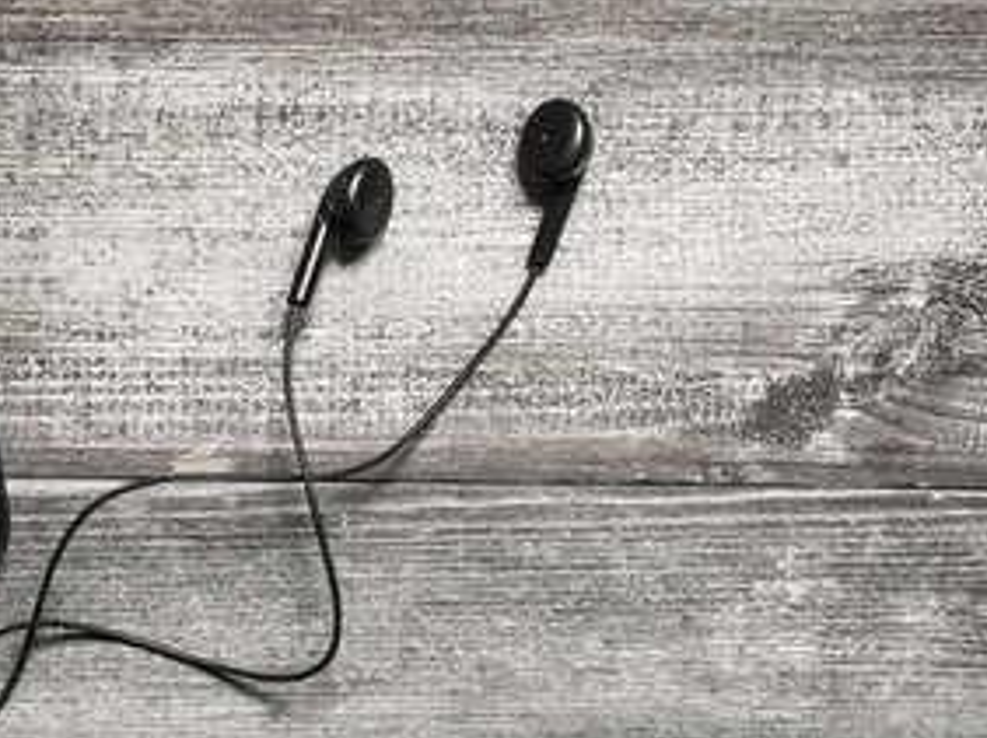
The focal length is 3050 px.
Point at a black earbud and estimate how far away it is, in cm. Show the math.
Position in the image: (554, 169)
Endpoints: (540, 271), (561, 99)
Span in pixels = √((561 - 540)² + (271 - 99)²) = 173 px
Real span ≈ 3.3 cm
Depth = focal length · real span / span in pixels = 3050 · 3.3 / 173 = 58.2 cm
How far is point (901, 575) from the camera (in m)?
0.584
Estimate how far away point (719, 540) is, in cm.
58.4
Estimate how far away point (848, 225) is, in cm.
58.6
